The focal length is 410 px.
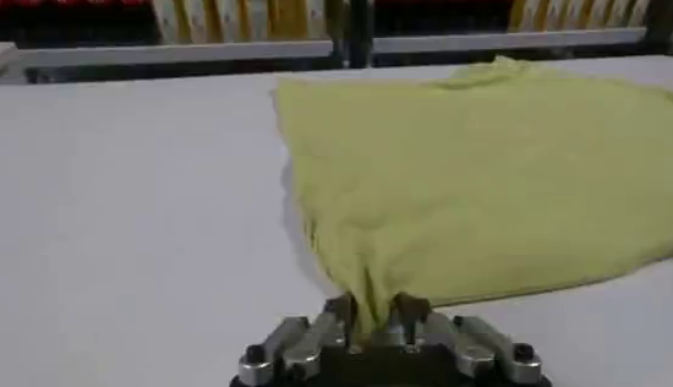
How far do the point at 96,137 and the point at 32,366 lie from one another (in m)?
0.243

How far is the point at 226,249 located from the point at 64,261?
0.095 metres

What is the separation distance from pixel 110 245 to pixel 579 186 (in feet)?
1.087

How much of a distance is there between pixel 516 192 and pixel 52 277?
0.304 metres

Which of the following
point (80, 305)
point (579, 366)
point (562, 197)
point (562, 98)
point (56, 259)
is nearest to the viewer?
point (579, 366)

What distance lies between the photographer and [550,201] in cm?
28.2

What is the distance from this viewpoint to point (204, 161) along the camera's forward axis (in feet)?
1.131

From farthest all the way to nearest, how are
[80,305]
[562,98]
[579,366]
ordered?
1. [562,98]
2. [80,305]
3. [579,366]

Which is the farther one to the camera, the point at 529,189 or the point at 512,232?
the point at 529,189

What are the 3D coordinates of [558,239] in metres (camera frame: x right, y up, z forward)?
(0.139, -0.029, 0.246)

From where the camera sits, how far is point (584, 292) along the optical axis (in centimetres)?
22.6

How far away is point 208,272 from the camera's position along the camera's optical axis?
0.783 ft

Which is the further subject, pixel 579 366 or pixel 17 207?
pixel 17 207

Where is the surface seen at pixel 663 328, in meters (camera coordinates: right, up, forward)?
(0.174, -0.072, 0.203)

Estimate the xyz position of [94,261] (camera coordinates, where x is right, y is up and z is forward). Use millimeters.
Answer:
(-144, -41, 244)

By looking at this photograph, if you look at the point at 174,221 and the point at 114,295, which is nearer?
the point at 114,295

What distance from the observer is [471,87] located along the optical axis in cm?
48.7

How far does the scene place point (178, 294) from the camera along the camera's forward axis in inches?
8.82

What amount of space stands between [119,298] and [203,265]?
0.047 m

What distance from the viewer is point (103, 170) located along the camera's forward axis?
0.330 m

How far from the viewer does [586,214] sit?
27.0 cm

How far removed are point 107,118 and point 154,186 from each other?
0.151 metres

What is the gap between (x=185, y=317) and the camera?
0.211 metres
